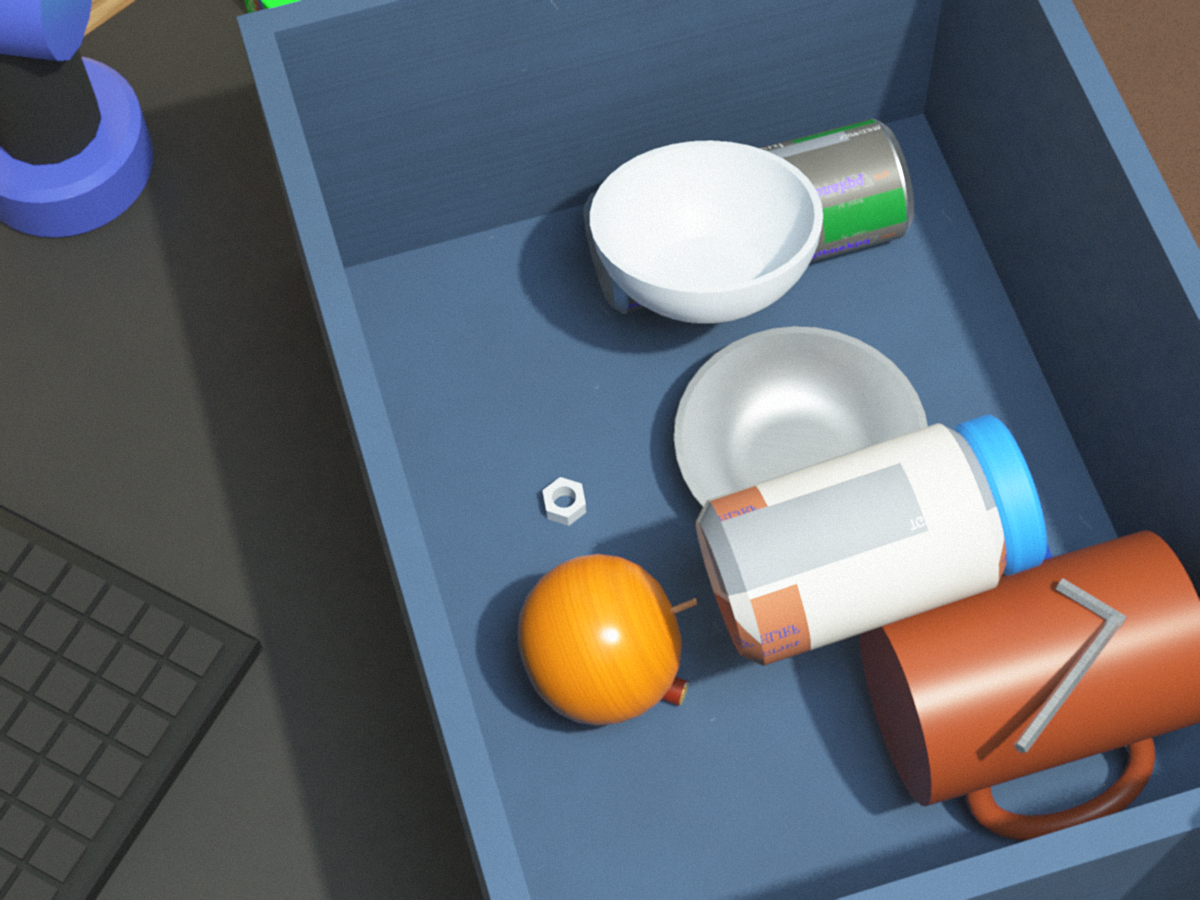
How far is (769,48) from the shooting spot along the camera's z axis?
3.129ft

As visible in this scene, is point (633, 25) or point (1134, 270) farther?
point (633, 25)

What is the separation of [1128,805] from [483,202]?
0.371 metres

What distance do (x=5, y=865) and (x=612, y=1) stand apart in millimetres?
407

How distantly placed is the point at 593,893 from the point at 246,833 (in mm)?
138

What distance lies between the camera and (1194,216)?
2.053m

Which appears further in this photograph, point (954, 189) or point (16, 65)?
point (954, 189)

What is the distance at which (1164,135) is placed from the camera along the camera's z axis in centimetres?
209.5

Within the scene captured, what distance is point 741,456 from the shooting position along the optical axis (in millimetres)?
947

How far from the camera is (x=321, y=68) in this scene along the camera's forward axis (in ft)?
2.883

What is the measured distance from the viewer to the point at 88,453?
3.162 feet

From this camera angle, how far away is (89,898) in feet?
2.835

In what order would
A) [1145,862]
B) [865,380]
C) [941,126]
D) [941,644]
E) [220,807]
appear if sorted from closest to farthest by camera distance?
1. [1145,862]
2. [941,644]
3. [220,807]
4. [865,380]
5. [941,126]

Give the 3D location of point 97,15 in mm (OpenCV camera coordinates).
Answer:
(-245, -212, 1109)

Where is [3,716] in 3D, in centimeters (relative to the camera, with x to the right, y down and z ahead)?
(-23.4, 10.4, 89.1)

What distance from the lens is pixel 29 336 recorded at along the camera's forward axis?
0.992 meters

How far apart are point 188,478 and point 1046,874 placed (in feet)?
1.389

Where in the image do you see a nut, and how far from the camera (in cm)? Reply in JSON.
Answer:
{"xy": [562, 490], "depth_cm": 94.1}
